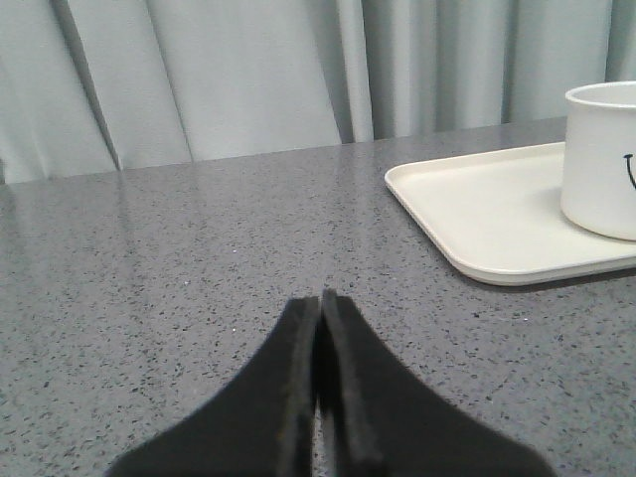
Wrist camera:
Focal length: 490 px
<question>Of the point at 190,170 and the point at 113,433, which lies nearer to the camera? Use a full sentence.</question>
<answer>Depth-wise, of the point at 190,170 and the point at 113,433, the nearer is the point at 113,433.</answer>
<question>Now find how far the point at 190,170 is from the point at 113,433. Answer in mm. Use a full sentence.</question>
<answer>The real-world distance between the point at 113,433 and the point at 190,170 is approximately 384 mm.</answer>
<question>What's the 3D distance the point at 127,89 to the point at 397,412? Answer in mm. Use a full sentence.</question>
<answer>The Euclidean distance from the point at 127,89 to the point at 397,412 measures 548 mm.</answer>
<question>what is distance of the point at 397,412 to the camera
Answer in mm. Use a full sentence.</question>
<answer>The depth of the point at 397,412 is 65 mm.</answer>
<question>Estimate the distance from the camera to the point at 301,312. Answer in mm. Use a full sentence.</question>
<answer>The estimated depth of the point at 301,312 from the camera is 102 mm.</answer>
